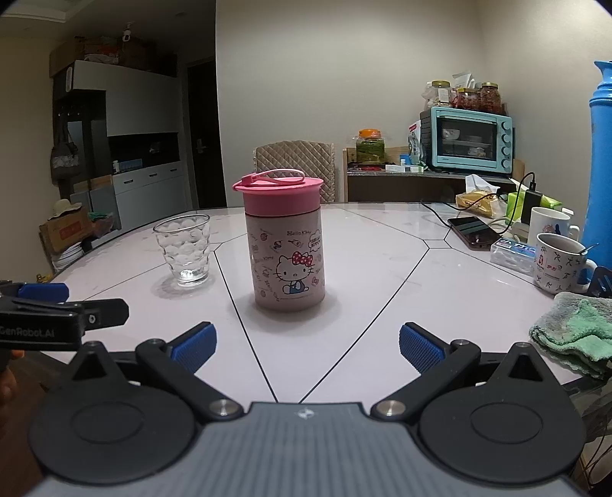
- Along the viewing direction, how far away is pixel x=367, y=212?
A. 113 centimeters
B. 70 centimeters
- B
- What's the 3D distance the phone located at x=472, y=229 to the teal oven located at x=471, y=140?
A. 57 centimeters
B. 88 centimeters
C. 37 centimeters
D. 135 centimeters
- B
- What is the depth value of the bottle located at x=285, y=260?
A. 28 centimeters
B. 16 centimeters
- A
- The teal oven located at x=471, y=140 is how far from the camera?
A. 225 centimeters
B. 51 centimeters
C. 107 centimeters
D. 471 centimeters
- C
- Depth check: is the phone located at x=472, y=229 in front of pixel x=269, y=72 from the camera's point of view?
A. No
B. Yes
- B
